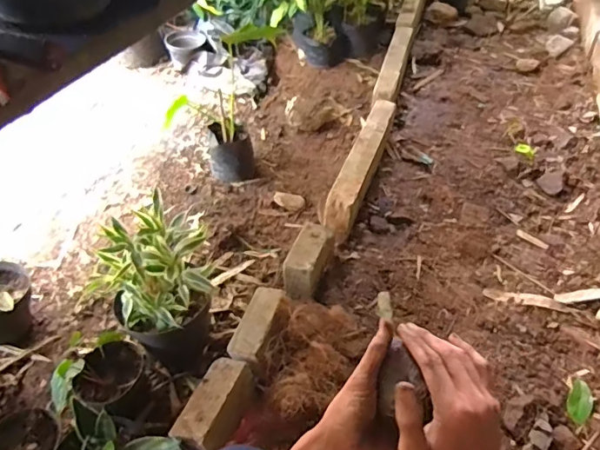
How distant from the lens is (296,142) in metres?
1.769

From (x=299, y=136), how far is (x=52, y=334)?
1.038 meters

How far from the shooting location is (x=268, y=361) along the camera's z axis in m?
1.001

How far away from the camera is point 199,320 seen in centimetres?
115.2

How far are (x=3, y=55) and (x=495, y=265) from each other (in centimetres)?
117.1

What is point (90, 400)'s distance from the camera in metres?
0.974

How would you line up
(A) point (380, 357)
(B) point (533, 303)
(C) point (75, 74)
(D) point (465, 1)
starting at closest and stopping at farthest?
(A) point (380, 357) < (C) point (75, 74) < (B) point (533, 303) < (D) point (465, 1)

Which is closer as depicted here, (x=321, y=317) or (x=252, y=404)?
(x=252, y=404)

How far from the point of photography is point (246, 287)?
1.284 metres

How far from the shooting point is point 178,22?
2.141 m

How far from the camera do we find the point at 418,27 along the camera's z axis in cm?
226.0

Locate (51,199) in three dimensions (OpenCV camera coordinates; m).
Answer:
(-0.794, -0.082, 1.553)

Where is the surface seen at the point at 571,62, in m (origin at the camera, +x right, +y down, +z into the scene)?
(1.077, -0.643, 1.924)

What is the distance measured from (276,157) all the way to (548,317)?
97.7 centimetres

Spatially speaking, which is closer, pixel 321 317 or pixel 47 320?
pixel 321 317

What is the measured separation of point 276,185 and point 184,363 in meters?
0.663

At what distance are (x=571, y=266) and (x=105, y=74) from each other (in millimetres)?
1901

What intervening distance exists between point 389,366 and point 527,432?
69.4 centimetres

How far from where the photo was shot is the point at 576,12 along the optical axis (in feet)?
6.980

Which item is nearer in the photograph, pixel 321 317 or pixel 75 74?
pixel 75 74

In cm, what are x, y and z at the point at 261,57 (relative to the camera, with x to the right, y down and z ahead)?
(-16.8, -72.6, 210.5)

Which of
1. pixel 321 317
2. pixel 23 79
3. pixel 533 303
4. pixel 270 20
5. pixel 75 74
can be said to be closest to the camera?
pixel 23 79

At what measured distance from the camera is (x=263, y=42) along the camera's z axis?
2.192 m
